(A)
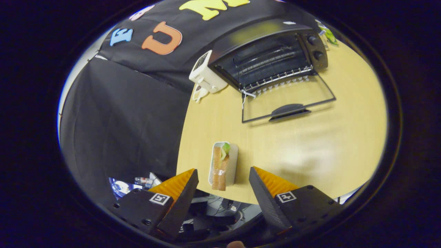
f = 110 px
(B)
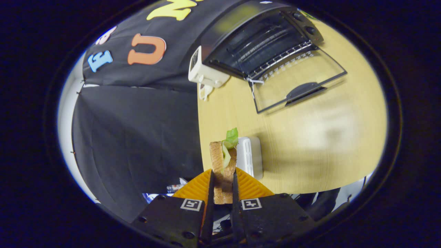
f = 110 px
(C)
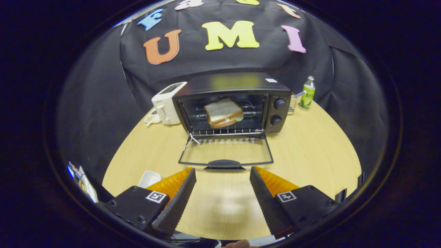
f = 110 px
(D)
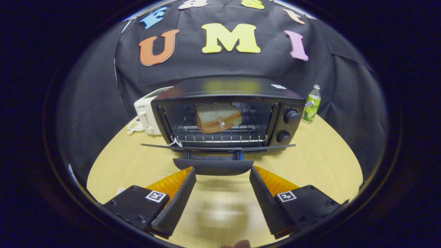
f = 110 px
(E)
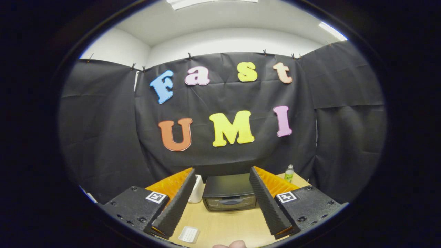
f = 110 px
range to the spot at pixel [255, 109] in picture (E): 95 cm
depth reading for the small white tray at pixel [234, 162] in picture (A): 29 cm
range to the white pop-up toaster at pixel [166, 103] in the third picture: 39 cm
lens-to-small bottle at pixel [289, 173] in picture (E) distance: 57 cm
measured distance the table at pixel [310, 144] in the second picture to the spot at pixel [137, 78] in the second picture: 106 cm
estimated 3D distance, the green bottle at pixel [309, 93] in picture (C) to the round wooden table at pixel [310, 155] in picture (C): 32 cm
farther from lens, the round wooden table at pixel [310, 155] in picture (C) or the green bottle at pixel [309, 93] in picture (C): the green bottle
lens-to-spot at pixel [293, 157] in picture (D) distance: 26 cm
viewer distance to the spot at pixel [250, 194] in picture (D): 19 cm
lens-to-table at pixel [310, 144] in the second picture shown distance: 19 cm
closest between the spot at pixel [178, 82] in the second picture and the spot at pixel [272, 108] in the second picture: the spot at pixel [272, 108] in the second picture
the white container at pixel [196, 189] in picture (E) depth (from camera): 54 cm
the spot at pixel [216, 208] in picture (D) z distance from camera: 16 cm
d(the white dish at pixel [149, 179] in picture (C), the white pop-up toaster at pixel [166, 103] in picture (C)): 33 cm
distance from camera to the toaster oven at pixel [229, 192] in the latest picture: 45 cm
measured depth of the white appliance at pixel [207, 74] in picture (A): 39 cm
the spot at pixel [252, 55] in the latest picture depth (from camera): 99 cm
